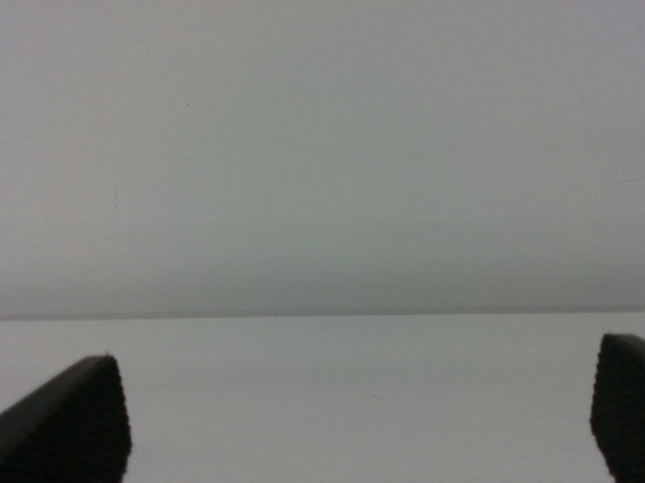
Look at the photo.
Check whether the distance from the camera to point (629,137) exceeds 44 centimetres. Yes
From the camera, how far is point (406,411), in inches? 17.9 inches
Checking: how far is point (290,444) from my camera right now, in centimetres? 41.7 centimetres
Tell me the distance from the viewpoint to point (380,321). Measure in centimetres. 58.9 centimetres
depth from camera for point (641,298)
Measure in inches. 27.1 inches
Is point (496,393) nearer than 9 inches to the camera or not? No
